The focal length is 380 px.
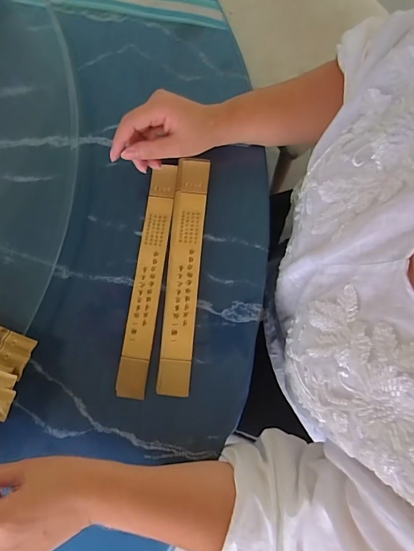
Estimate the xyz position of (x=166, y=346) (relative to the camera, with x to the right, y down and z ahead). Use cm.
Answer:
(-4.4, 7.6, 40.7)

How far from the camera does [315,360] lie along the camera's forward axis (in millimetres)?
317

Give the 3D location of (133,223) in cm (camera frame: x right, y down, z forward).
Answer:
(-8.8, -6.3, 45.4)

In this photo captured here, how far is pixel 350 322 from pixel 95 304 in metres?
0.329

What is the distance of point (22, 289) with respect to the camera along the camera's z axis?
1.446ft

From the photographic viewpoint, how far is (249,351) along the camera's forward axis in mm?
429

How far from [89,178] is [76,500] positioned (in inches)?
13.48

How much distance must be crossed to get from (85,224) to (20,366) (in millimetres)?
175

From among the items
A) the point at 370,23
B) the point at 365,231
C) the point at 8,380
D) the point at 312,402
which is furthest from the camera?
the point at 370,23

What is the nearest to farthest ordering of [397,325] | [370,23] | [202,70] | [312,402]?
1. [397,325]
2. [312,402]
3. [370,23]
4. [202,70]

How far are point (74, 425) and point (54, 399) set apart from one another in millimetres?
43

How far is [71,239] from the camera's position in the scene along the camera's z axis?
0.451 metres

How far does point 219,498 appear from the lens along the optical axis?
0.344 meters

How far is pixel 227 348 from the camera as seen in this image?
1.395 feet

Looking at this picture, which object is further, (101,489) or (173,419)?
(173,419)

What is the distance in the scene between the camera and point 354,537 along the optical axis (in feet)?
0.912

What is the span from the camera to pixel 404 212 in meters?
0.250

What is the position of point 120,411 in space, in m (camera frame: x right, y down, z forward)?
(-0.095, 0.148, 0.412)

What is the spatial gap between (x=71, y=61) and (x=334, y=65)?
1.088ft

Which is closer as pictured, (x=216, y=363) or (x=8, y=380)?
(x=8, y=380)

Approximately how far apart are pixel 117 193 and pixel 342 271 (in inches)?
11.18

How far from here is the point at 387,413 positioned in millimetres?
249

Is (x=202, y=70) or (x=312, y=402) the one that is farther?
(x=202, y=70)
